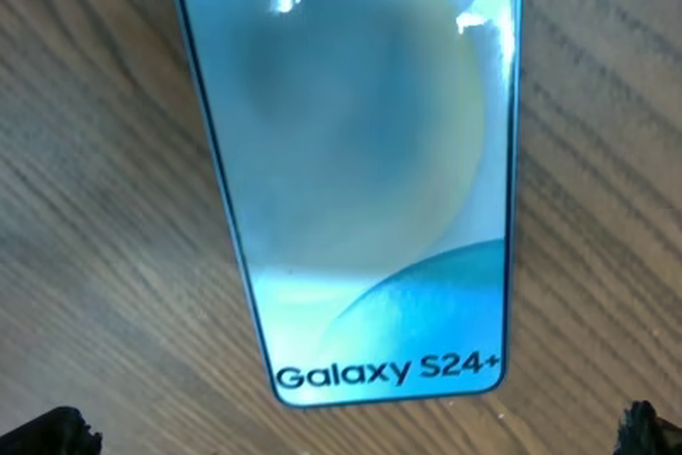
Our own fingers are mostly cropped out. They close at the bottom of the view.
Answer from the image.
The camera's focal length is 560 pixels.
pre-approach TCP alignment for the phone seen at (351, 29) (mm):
left 2 and up 61
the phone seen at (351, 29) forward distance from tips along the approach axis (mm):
61
